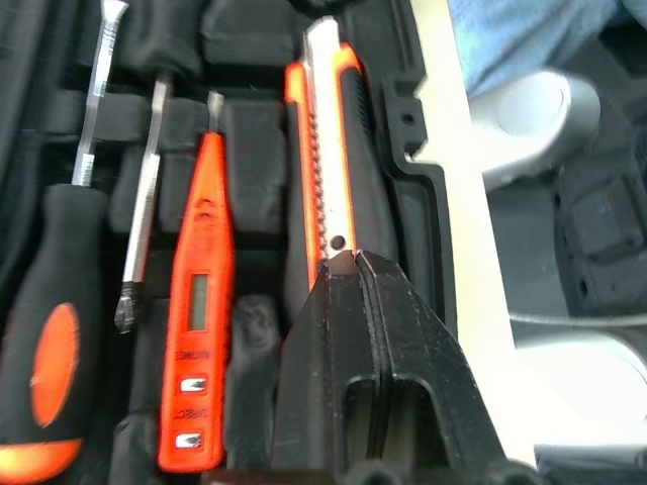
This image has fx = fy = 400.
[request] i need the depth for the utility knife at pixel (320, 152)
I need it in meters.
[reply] 0.14
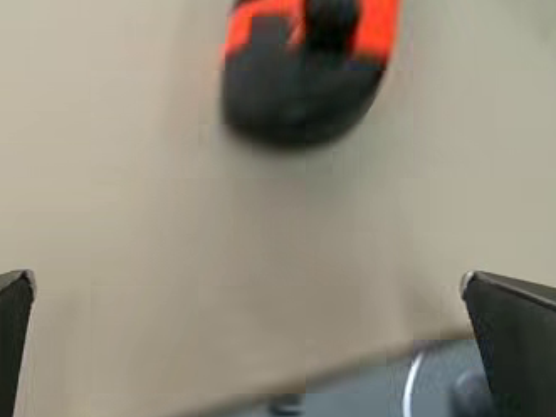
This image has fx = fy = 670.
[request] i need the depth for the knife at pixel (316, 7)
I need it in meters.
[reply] 0.15
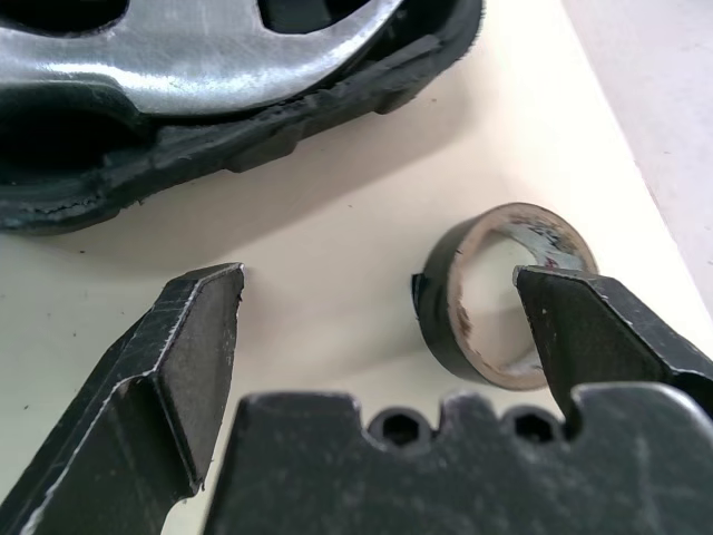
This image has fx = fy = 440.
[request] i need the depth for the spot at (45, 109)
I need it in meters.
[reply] 0.08
